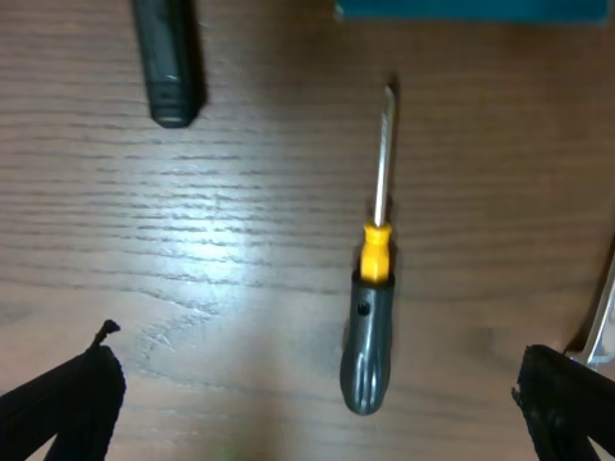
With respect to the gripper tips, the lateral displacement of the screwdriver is 0.02 meters to the right.
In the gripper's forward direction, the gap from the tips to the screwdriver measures 0.07 meters.
